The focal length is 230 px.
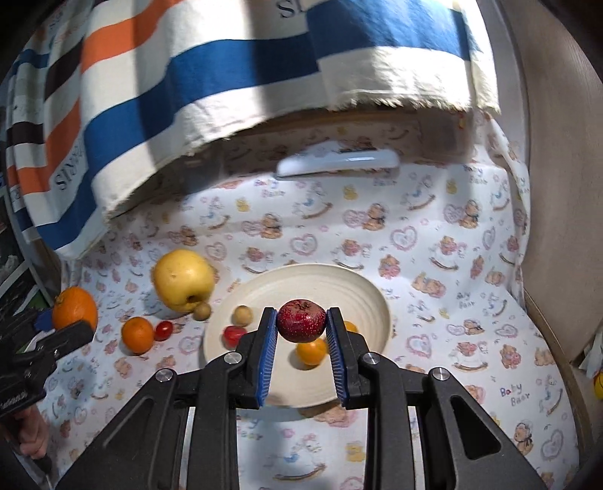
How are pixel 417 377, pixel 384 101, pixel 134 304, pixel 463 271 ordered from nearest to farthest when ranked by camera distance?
pixel 417 377, pixel 384 101, pixel 463 271, pixel 134 304

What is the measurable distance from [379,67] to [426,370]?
0.876 ft

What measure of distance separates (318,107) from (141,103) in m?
0.229

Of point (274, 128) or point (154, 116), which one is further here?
point (274, 128)

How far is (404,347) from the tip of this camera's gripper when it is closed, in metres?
0.135

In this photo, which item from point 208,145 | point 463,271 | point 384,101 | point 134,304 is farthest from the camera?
point 134,304

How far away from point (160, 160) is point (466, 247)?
404 mm

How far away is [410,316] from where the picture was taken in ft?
0.764

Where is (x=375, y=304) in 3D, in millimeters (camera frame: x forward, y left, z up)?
(240, -81, -55)

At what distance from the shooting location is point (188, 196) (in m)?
0.293

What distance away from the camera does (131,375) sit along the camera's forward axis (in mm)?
203

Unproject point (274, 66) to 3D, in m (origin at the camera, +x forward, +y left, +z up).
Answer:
(0.213, 0.033, 0.229)

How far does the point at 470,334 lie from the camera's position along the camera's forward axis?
0.690 feet

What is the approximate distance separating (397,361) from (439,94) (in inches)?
9.74

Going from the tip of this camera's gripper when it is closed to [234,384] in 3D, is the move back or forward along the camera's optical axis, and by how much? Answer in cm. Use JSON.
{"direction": "back", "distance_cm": 6.1}

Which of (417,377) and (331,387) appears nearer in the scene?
(417,377)

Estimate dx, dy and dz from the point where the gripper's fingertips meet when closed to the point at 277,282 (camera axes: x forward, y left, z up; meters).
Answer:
(0.175, 0.033, 0.000)

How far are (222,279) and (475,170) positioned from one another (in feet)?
1.288

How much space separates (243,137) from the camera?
36.0 cm

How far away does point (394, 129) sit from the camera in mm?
314

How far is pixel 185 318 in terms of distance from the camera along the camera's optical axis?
290mm

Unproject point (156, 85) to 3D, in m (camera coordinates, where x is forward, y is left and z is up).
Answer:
(0.180, 0.173, 0.202)

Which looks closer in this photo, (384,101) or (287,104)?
(384,101)

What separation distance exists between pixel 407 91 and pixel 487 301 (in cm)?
29.2

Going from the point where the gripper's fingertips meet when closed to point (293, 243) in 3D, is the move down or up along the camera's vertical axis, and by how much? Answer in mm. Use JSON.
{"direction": "up", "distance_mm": 51}

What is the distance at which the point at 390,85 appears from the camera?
0.143 meters

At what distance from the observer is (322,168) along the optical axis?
0.796 ft
